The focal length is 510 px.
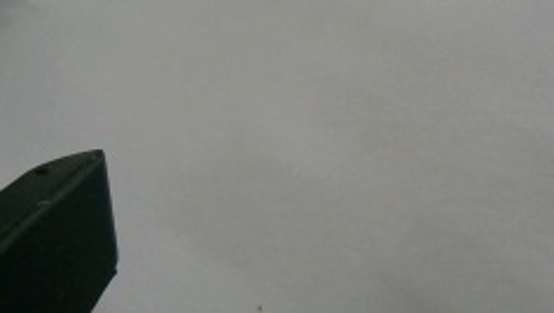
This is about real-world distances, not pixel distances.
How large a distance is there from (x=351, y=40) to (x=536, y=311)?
12.0cm

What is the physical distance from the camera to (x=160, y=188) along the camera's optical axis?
19.2 cm

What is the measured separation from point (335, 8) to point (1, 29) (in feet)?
0.54

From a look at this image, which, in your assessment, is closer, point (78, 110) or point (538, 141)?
point (538, 141)

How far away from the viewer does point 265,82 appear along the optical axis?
8.06 inches

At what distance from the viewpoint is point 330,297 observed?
0.523 ft

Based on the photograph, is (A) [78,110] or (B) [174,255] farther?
(A) [78,110]

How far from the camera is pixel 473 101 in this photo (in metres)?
0.18

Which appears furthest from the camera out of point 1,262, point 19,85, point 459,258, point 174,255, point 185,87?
point 19,85

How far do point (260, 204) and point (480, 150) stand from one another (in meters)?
0.08

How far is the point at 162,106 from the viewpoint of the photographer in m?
0.21

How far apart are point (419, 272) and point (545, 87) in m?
0.08

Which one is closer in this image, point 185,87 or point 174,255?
point 174,255

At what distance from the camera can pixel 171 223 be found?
184 millimetres

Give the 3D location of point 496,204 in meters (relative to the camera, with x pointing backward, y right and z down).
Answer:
(-0.162, 0.072, 0.016)

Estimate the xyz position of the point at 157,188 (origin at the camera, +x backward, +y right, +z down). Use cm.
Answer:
(-19.3, -4.4, 1.2)

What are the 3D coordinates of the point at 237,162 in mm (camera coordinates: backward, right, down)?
(-190, -14, 2)

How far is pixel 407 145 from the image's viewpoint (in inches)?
7.00

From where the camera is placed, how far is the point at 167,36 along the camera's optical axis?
228mm

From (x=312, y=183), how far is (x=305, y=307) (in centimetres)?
4.3

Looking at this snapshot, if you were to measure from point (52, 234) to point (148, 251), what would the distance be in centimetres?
11.0

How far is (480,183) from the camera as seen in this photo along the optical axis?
0.17m

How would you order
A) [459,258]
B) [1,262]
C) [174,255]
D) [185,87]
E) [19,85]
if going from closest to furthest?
1. [1,262]
2. [459,258]
3. [174,255]
4. [185,87]
5. [19,85]
